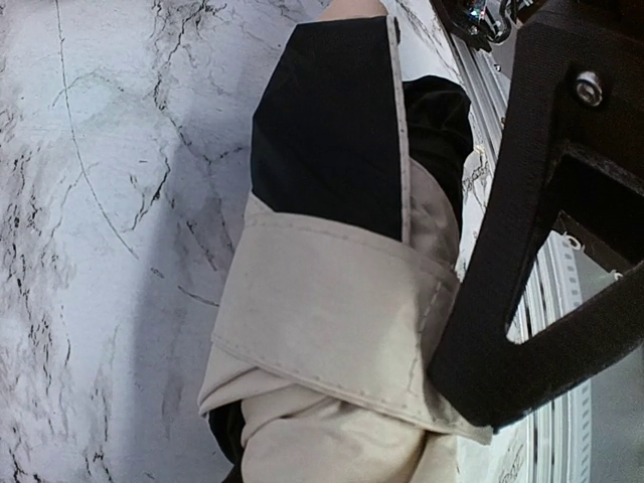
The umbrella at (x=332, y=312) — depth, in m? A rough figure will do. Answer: 0.06 m
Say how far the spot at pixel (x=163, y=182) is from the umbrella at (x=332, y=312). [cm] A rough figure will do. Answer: 8 cm
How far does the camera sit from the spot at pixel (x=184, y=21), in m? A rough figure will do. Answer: 0.13 m
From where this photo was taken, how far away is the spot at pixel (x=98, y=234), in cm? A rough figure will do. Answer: 9 cm
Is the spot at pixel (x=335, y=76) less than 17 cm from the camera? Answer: yes
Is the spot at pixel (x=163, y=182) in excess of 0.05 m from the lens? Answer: yes
